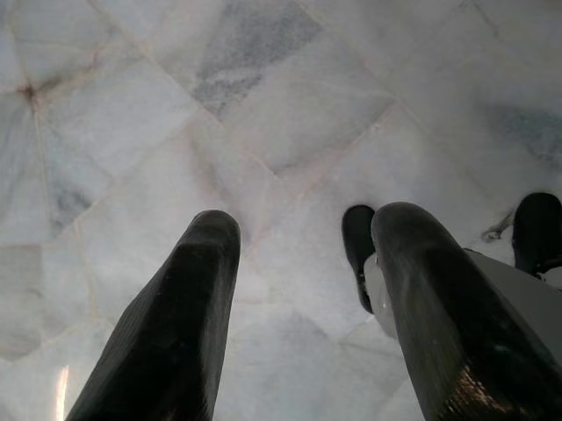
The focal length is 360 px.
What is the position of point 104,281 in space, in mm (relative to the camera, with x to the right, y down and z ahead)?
(-361, 144, 720)

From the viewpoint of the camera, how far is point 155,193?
0.69m

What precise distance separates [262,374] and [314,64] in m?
0.58

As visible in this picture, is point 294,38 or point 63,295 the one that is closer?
point 294,38

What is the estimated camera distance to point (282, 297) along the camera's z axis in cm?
67.1

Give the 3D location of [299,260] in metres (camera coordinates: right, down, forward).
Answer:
(0.029, 0.094, 0.661)

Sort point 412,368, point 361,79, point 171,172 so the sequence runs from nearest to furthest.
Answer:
point 412,368, point 361,79, point 171,172

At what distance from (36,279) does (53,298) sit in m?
0.05

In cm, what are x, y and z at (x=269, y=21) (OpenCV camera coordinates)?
(-2.7, -34.0, 64.7)

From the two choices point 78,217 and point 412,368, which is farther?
point 78,217

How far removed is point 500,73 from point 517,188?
0.20 metres

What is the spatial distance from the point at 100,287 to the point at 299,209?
43.3 centimetres

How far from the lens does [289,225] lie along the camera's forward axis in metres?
0.66

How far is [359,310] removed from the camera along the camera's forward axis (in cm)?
65.5

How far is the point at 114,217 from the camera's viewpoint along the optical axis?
2.317 ft

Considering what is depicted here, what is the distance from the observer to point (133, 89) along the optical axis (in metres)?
0.69

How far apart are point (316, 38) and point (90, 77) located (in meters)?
0.44

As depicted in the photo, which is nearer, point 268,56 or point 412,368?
point 412,368

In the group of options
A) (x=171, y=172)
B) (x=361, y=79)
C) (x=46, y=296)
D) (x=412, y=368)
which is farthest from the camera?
(x=46, y=296)

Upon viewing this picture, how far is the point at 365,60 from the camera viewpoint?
2.053 feet

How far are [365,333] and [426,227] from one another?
2.053 ft

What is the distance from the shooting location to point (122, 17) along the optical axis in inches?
27.07

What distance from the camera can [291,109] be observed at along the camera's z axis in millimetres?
642
